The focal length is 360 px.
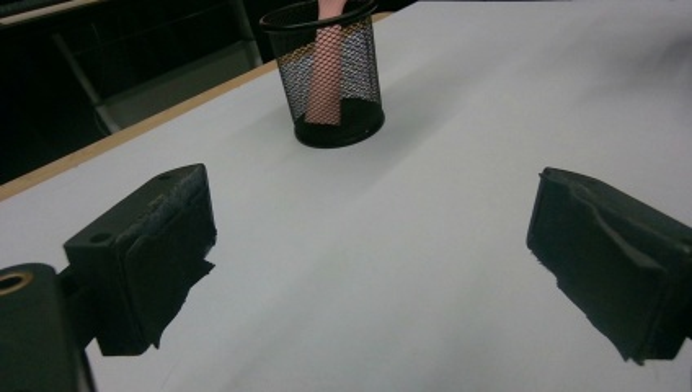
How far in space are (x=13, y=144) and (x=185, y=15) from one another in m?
0.88

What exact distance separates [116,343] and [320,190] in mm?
192

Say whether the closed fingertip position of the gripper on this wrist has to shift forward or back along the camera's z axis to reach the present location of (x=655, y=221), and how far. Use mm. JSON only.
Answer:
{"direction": "back", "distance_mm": 48}

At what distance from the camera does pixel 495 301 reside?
167 mm

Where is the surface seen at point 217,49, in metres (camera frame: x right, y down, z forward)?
(-0.647, -0.738, 1.778)

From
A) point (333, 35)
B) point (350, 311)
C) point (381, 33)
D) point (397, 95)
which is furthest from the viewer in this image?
point (381, 33)

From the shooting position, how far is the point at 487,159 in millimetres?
253

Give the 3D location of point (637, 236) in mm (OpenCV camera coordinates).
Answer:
(52, 7, 63)

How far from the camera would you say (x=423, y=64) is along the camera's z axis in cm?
41.2

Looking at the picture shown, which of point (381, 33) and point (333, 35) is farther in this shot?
point (381, 33)

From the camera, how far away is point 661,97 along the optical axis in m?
0.28

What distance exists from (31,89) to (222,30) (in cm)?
82.9

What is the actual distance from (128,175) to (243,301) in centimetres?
20.9

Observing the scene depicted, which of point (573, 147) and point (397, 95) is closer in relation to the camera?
point (573, 147)

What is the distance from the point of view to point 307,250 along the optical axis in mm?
213

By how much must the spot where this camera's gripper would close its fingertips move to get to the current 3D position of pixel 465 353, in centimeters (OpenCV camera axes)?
(4.1, 6.5, 3.9)

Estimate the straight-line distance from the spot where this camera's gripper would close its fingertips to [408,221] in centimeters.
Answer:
11.1

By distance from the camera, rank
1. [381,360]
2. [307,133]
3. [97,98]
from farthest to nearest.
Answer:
[97,98], [307,133], [381,360]

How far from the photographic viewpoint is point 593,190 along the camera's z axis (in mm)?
74

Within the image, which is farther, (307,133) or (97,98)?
(97,98)

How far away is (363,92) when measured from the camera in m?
0.28

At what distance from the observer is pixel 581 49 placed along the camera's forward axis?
0.37 meters

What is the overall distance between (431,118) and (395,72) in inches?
4.77

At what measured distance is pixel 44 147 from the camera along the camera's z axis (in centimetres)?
132.9

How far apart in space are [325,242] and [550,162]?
162 mm

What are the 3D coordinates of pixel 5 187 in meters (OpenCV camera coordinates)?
(-0.376, -0.010, 0.388)

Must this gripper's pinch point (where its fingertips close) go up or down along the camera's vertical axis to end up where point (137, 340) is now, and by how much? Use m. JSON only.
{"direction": "down", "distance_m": 0.027}
